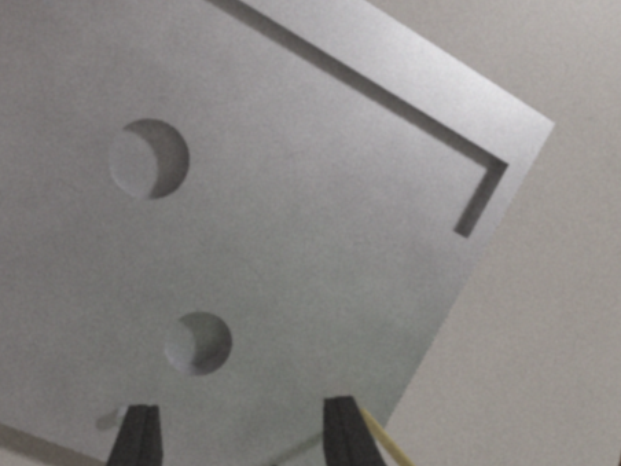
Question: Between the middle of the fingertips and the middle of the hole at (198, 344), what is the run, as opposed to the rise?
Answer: Around 0.025 m

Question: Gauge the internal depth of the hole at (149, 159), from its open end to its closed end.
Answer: Around 0.011 m

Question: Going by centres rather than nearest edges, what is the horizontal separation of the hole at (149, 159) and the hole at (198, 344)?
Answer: Around 0.070 m

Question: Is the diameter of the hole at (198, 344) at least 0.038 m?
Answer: No

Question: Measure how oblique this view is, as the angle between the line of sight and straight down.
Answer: Around 20 degrees

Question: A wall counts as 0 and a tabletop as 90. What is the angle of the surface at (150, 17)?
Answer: Around 90 degrees

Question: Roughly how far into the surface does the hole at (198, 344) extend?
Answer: Around 0.013 m

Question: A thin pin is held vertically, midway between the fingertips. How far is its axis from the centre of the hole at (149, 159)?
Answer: Around 0.045 m

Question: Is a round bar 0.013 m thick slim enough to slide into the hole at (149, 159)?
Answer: Yes

